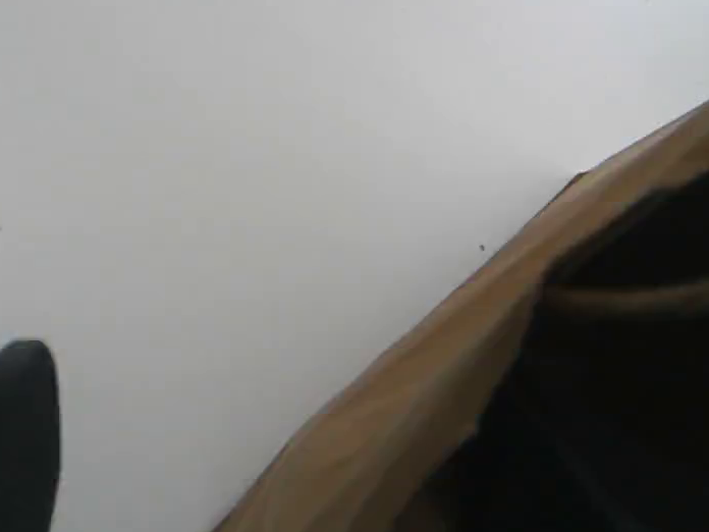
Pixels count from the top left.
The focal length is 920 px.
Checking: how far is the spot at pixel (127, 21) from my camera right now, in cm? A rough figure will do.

About 37 centimeters.

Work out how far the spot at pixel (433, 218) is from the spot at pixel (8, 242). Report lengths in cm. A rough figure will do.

About 17 centimeters.

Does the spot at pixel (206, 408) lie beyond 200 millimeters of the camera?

Yes.

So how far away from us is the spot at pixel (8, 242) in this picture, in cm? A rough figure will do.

About 35 centimeters.

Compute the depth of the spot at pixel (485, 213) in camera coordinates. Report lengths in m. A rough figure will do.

About 0.39 meters.

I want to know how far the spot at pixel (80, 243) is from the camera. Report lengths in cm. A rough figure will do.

About 36 centimeters.

